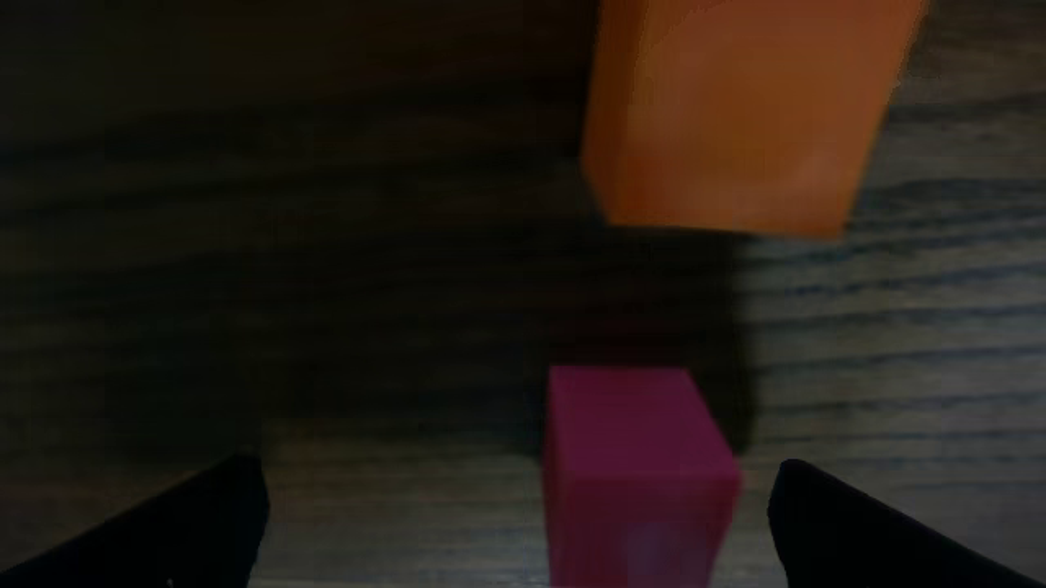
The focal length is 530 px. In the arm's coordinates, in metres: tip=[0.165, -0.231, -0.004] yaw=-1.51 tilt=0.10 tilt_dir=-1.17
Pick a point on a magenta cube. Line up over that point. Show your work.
Magenta cube: at (636, 474)
Spot straight below the gripper: (511, 450)
Gap right in the image ≈ 0.016 m
Gap up in the image ≈ 0.019 m, ignoring height (the point only appears below the landing spot because of the viewpoint)
Image right, in the arm's axes = (cos(yaw), sin(yaw)) = (cos(-1.51), sin(-1.51)) = (0.061, -0.998)
Image up, in the arm's axes = (-sin(yaw), cos(yaw)) = (0.998, 0.061)
Move = gap right · image right + gap up · image up = 0.016 · (0.061, -0.998) + 0.019 · (0.998, 0.061) = (0.020, -0.015) m
Target = tip + move = (0.165, -0.231) + (0.020, -0.015) = (0.185, -0.246) m
Length of the move = √(0.020² + (-0.015)²) = 0.025 m
Lined up before the move (within 0.02 m)? 0.025 ≥ 0.02, so no
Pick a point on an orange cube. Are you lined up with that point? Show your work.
Orange cube: at (744, 106)
Spot straight below the gripper: (511, 450)
Gap right in the image ≈ 0.023 m
Gap up in the image ≈ 0.068 m
Image right, in the arm's axes = (cos(yaw), sin(yaw)) = (cos(-1.51), sin(-1.51)) = (0.061, -0.998)
Image up, in the arm's axes = (-sin(yaw), cos(yaw)) = (0.998, 0.061)
Move = gap right · image right + gap up · image up = 0.023 · (0.061, -0.998) + 0.068 · (0.998, 0.061) = (0.069, -0.019) m
Target = tip + move = (0.165, -0.231) + (0.069, -0.019) = (0.234, -0.250) m
Length of the move = √(0.069² + (-0.019)²) = 0.072 m
Lined up (within 0.02 m)? 0.072 ≥ 0.02, so no
